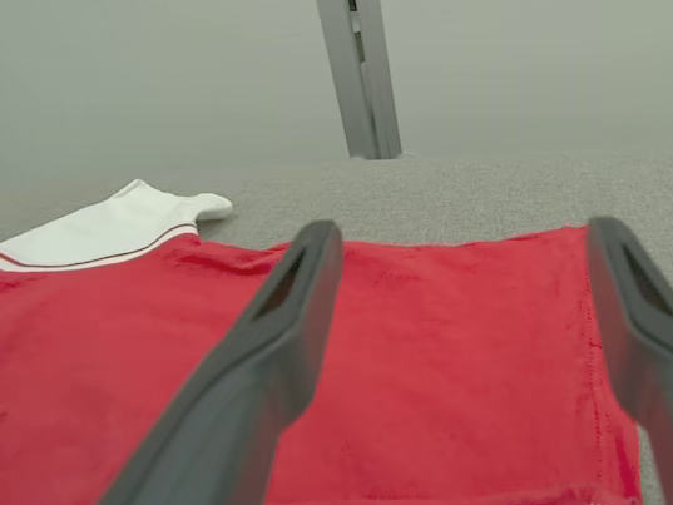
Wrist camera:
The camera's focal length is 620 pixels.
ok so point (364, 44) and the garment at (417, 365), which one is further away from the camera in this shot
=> Point (364, 44).
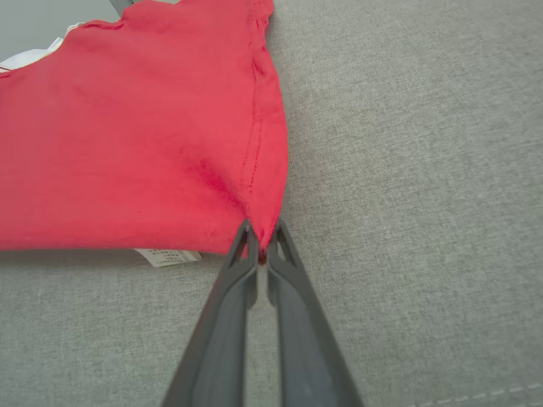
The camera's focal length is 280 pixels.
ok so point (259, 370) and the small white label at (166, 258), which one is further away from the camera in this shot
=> The small white label at (166, 258).
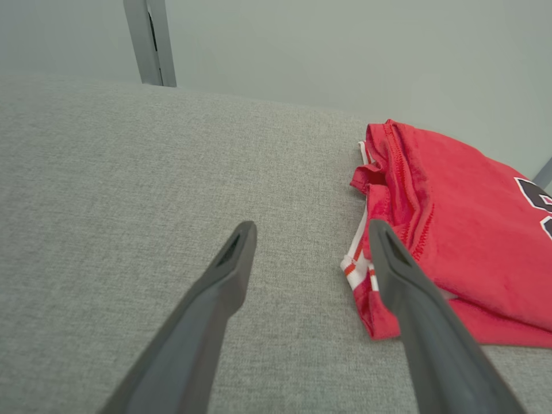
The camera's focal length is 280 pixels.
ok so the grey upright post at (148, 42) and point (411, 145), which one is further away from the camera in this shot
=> The grey upright post at (148, 42).
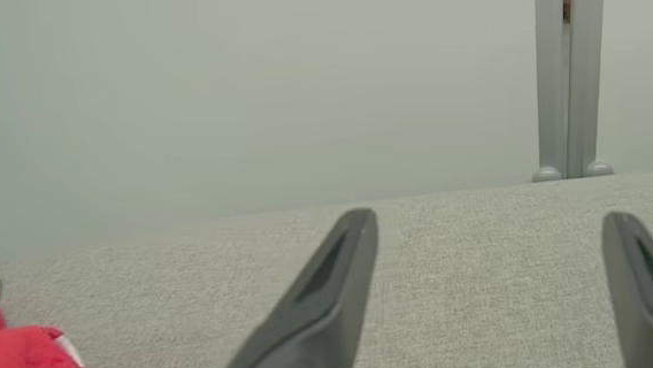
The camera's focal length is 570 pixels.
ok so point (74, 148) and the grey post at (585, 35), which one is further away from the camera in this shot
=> Point (74, 148).
